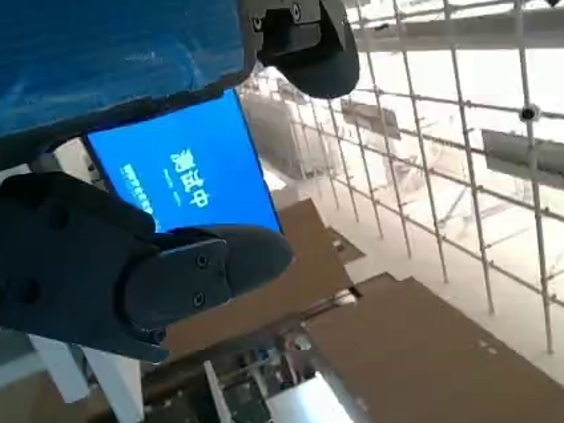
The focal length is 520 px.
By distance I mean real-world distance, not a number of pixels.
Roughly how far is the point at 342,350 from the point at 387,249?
4.420ft

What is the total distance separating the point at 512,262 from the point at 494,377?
877 millimetres

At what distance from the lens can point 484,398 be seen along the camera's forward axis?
8.645 ft

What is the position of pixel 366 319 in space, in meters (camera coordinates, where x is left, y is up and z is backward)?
(-0.550, -0.710, -3.429)

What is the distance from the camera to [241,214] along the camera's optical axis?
1.21 meters

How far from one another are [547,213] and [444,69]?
104.7 cm

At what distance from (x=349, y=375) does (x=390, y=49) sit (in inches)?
85.80

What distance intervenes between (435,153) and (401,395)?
1.71 m

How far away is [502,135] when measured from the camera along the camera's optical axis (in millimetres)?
3009

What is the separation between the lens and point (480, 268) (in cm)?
361.6

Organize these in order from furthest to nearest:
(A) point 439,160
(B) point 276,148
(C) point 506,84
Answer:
(B) point 276,148, (A) point 439,160, (C) point 506,84

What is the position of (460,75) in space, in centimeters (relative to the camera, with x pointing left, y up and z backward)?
(-105.2, 80.3, -314.2)

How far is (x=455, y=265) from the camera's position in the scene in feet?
12.69

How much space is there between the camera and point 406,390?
9.185 feet

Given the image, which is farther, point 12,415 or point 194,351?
point 194,351

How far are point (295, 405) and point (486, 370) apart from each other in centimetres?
112.2

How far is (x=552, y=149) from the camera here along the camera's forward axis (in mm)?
2719

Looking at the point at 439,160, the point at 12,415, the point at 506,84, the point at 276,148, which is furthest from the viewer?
the point at 276,148

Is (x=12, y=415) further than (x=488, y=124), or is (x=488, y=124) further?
(x=488, y=124)

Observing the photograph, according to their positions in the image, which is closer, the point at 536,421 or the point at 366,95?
the point at 536,421

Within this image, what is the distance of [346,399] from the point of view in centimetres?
292.5

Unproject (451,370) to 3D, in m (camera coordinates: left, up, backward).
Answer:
(-0.924, -0.869, -2.865)

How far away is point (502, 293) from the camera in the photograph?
3.50 m
